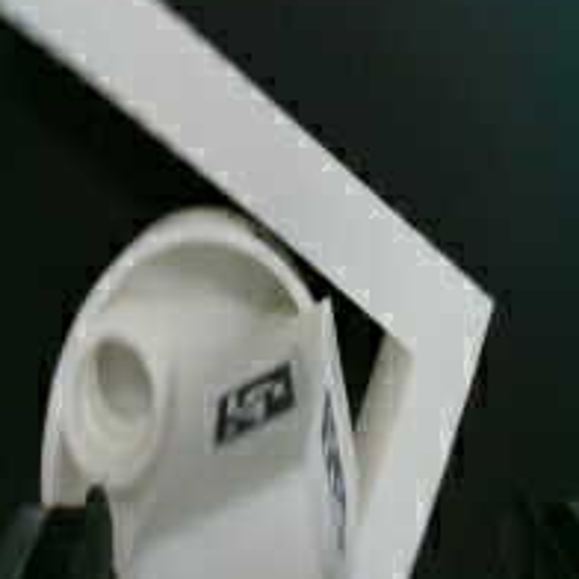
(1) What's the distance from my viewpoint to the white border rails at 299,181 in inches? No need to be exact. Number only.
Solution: 6
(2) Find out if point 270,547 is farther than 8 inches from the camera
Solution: no
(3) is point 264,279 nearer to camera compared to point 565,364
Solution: yes
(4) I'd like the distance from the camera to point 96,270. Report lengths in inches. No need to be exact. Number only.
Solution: 7
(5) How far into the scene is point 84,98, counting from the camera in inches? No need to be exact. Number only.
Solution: 6
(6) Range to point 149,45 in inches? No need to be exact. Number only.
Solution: 5
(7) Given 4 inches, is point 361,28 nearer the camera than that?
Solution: no
